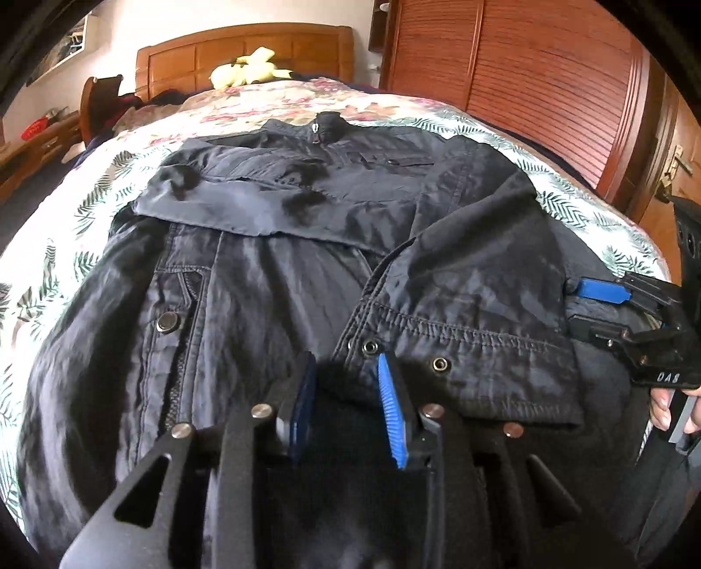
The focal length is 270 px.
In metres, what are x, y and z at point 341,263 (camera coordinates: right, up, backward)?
(-0.004, 0.018, -0.174)

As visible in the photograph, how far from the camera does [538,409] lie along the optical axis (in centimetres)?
9.8

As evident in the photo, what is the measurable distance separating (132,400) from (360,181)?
289 mm

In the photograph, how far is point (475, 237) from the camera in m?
0.18

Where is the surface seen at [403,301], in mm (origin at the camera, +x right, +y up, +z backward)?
(30, -6, -142)

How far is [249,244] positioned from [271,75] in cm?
157.3

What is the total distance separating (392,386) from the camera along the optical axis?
8.9 cm

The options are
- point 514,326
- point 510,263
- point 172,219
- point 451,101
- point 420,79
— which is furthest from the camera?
point 420,79

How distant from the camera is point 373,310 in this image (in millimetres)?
139

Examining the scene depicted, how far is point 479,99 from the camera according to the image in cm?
80.1

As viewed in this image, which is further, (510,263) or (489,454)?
(510,263)

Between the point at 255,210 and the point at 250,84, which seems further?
the point at 250,84

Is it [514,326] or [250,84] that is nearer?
[514,326]

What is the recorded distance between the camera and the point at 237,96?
102.5 cm

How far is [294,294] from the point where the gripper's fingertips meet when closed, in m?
0.05

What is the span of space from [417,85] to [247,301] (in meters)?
1.52

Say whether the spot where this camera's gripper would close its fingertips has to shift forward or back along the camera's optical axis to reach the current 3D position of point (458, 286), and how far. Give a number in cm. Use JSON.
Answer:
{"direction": "forward", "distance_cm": 2.2}

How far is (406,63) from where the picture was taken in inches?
43.08

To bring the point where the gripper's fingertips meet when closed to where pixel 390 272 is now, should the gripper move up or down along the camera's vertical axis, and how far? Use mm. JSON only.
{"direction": "up", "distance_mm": 46}

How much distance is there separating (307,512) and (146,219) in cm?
27.0

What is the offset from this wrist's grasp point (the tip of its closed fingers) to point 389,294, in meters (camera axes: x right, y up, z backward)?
(0.024, 0.033, -0.016)

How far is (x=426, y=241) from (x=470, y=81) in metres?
1.16

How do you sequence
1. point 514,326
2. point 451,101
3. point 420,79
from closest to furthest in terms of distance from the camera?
1. point 514,326
2. point 451,101
3. point 420,79

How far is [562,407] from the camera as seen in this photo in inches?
3.74

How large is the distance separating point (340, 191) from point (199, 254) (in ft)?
0.52

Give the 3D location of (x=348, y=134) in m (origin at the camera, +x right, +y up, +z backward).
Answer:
(0.001, 0.287, -0.435)

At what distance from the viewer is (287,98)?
3.351 ft
